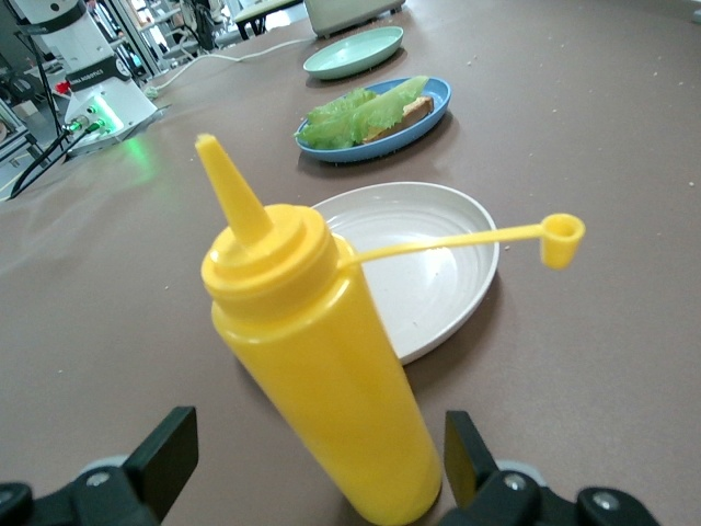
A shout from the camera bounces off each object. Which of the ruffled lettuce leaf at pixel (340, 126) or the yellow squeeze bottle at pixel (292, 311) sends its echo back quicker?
the yellow squeeze bottle
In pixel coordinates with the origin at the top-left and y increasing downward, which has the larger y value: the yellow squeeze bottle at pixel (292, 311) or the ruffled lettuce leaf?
the yellow squeeze bottle
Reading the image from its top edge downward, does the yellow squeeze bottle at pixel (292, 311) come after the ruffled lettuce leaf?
yes
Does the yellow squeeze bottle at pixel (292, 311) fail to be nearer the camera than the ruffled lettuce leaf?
no
